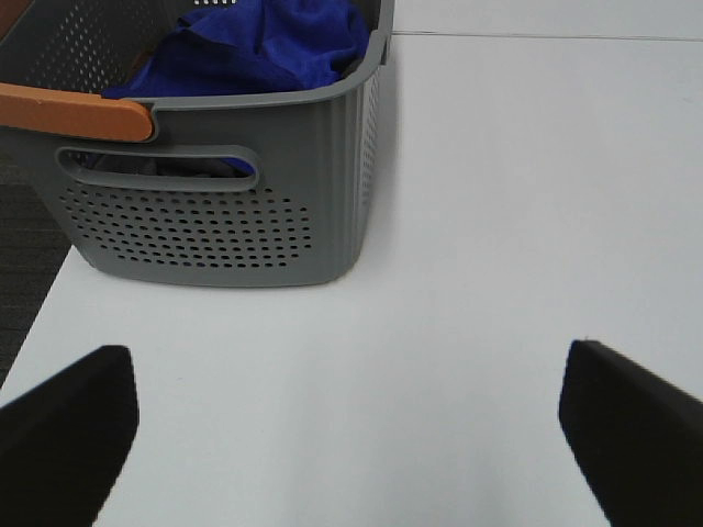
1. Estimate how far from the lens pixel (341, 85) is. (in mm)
293
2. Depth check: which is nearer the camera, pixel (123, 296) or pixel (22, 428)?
pixel (22, 428)
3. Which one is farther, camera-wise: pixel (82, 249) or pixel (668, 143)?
pixel (668, 143)
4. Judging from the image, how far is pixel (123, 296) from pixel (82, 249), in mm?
48
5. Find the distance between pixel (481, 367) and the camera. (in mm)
392
